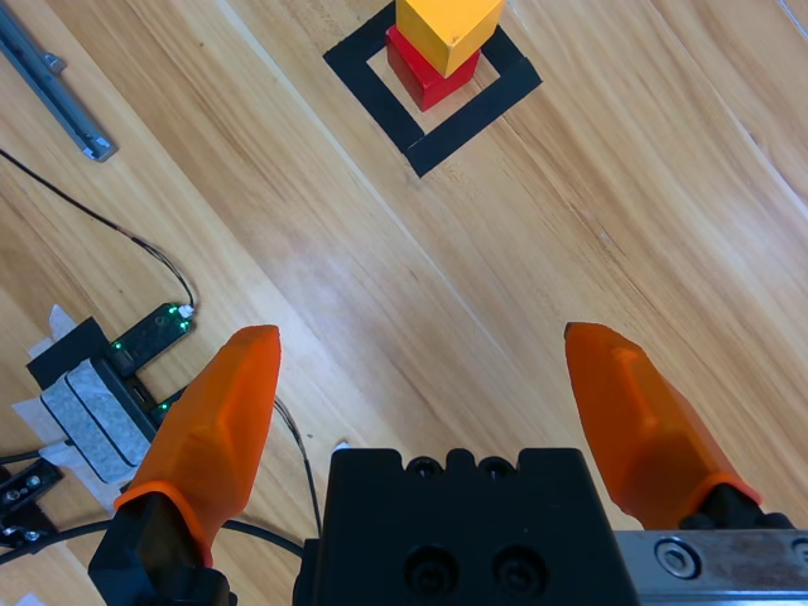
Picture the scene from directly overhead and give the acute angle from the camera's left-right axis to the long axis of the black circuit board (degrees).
36 deg
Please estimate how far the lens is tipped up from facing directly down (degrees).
2 deg
